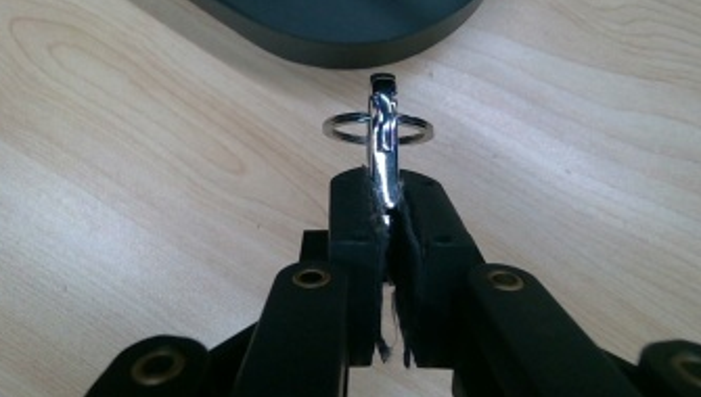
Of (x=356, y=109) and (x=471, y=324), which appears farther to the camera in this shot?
(x=356, y=109)

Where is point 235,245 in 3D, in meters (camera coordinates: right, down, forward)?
(-0.049, 0.020, 0.194)

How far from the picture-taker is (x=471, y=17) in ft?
0.665

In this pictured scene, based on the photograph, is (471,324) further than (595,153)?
No

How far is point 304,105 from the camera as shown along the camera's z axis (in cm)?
19.9

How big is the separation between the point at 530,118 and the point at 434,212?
13.4 cm

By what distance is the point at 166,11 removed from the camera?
0.657ft

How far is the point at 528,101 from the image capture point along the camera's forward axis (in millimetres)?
201

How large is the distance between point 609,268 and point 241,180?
16.3 cm

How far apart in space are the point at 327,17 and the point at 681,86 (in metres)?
0.160

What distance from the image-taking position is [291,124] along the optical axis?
198 mm

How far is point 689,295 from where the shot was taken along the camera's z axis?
0.645 ft

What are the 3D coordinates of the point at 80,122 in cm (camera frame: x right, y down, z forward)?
(-11.9, -3.4, 19.7)

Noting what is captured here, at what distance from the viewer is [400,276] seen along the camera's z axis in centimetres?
9.0

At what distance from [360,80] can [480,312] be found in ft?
0.491

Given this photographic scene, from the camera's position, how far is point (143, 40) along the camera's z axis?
19.9 cm
